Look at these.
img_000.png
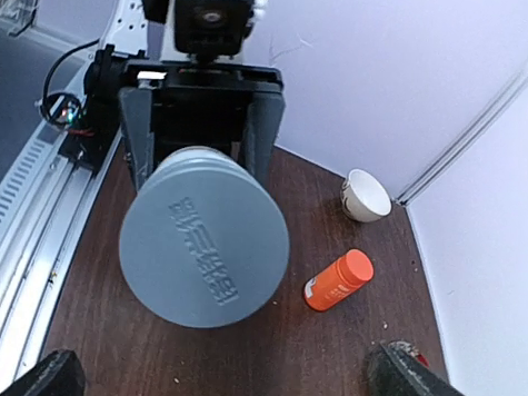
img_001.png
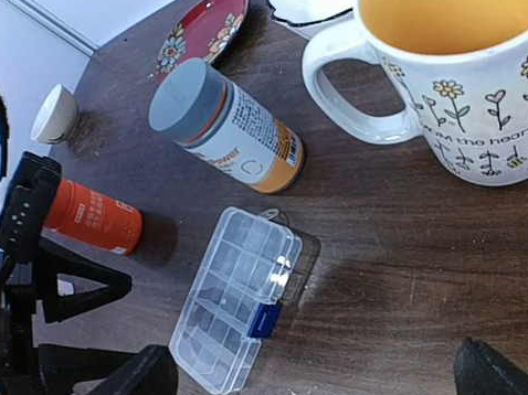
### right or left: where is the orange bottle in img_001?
left

